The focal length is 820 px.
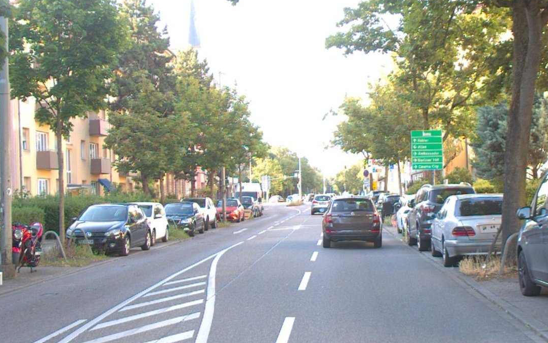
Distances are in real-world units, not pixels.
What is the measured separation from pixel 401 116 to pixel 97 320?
29479 millimetres

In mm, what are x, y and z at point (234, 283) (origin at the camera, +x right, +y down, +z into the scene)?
(-681, 1843, 14167)

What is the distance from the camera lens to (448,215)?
673 inches

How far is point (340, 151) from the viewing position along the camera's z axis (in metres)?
73.9

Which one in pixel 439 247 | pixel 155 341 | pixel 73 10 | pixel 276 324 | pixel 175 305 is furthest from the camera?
pixel 73 10

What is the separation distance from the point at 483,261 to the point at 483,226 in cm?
76

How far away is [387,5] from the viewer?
15375mm

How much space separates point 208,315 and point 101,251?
13214mm

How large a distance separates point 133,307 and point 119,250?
1204 centimetres

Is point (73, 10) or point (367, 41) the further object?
point (367, 41)

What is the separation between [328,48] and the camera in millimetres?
25861

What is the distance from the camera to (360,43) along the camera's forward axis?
26.2 meters

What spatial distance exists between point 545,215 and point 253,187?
56.3m

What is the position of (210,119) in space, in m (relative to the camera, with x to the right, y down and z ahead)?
(-3.47, -2.71, 45.41)

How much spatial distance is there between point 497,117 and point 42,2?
19.1 metres

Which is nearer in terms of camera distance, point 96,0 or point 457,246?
point 457,246

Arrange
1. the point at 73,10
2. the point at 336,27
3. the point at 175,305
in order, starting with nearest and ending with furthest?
the point at 175,305, the point at 73,10, the point at 336,27

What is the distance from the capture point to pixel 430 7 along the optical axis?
15517 mm

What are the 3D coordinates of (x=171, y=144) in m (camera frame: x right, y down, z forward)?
(-4.18, -1.07, 34.03)

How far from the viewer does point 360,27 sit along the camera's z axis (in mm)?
26885

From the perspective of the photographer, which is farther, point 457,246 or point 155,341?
point 457,246

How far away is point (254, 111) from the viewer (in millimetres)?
47454

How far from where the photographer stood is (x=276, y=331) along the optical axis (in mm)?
9253
